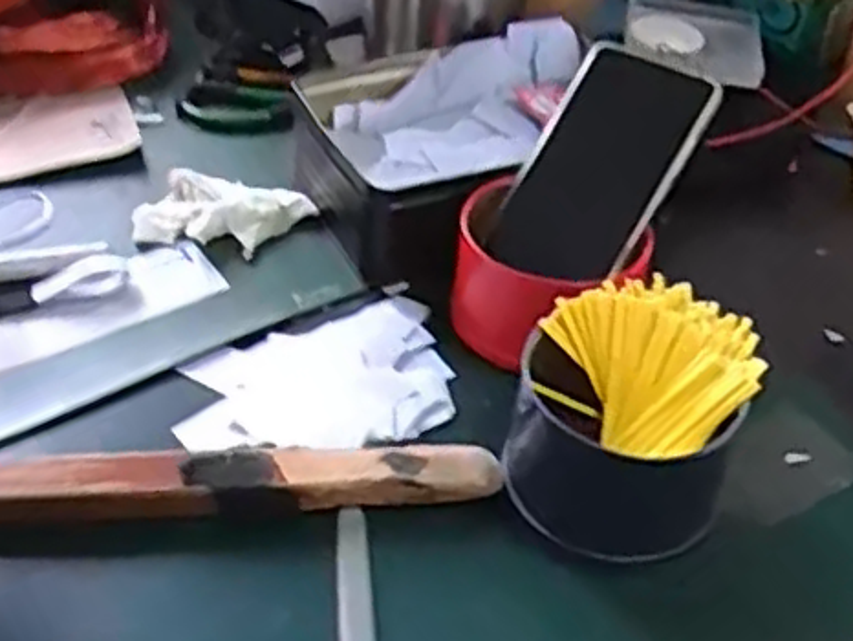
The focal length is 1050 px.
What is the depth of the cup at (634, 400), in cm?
48.4
